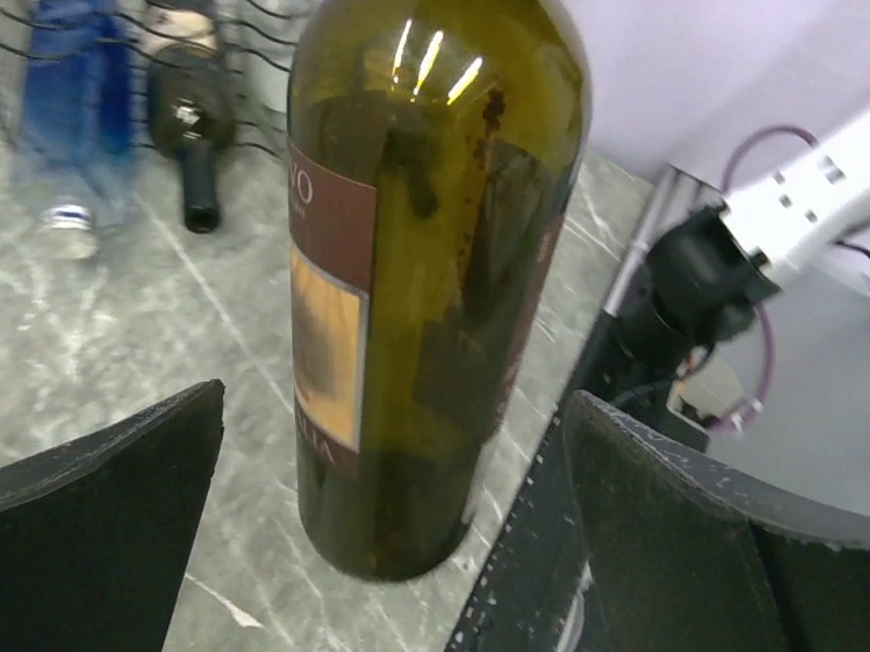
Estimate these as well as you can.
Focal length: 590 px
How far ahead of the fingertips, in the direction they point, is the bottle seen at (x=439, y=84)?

approximately 3 centimeters

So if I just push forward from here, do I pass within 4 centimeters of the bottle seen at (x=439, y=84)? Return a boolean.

false

